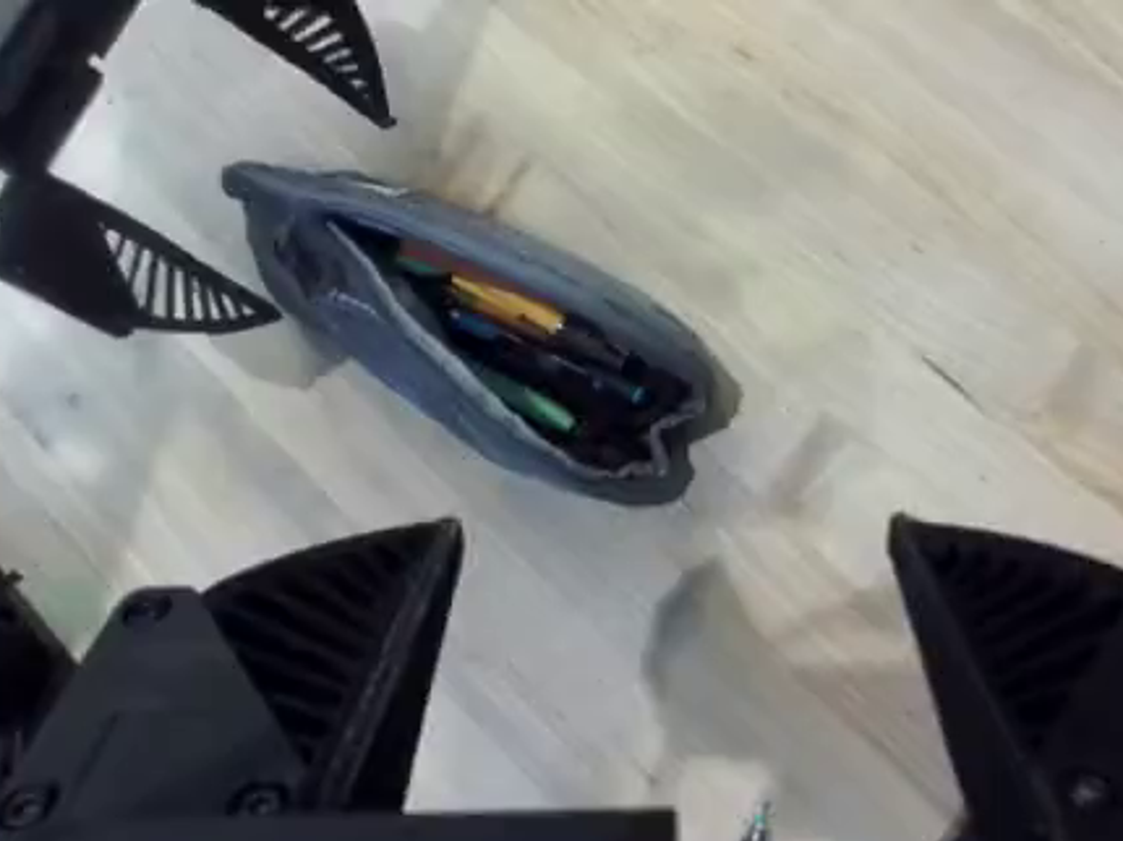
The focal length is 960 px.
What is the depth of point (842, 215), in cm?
41.7
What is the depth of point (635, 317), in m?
0.364
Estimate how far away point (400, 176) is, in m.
0.466
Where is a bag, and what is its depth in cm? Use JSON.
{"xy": [583, 400], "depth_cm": 39.5}
